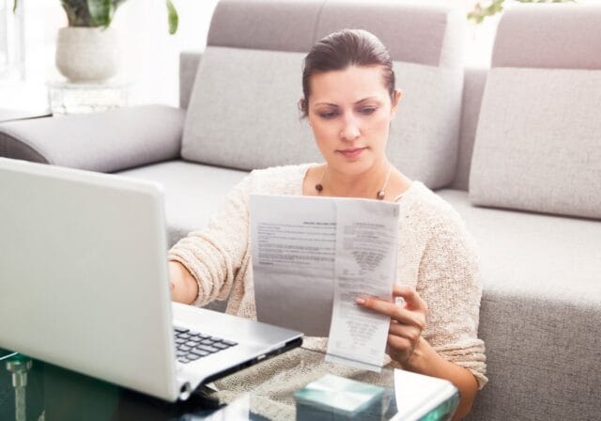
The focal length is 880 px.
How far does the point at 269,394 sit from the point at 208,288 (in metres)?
0.40

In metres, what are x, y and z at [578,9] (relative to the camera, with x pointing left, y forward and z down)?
(-0.71, 2.25, -0.51)

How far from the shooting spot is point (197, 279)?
57.6 inches

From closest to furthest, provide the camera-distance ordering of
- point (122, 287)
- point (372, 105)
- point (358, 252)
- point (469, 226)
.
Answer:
point (122, 287)
point (358, 252)
point (372, 105)
point (469, 226)

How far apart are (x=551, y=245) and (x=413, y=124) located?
600 mm

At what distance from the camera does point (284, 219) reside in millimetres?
1188

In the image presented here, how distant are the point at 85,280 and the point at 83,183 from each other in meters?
0.11

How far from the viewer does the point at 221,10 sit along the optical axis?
9.47 feet

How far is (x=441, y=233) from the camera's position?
4.74 ft

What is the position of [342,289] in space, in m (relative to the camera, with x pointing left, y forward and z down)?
(-0.06, 1.19, 0.11)

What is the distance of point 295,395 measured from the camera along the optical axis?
1.10 metres

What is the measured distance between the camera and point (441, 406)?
3.60 ft

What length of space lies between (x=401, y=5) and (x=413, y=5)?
4 cm

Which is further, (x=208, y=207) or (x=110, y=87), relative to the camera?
(x=110, y=87)

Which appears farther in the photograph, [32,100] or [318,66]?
[32,100]

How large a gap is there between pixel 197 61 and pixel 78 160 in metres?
0.73

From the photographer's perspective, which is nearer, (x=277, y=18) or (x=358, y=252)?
(x=358, y=252)

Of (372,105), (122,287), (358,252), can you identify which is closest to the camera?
(122,287)

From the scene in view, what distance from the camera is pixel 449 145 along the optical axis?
247 cm

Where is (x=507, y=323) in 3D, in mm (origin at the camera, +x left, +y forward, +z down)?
(-390, 1650, 213)

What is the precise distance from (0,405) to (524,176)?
1.46m

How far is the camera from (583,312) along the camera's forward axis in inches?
62.6

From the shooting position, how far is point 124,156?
103 inches
